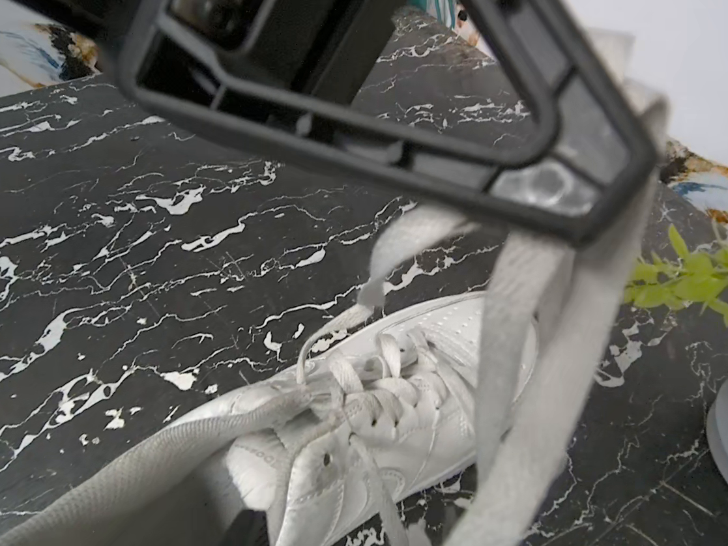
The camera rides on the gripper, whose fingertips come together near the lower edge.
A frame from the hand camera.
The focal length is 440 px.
How much space is there between your fingertips and the tongue at pixel (257, 467)? Give it in millimeters.
About 89 mm

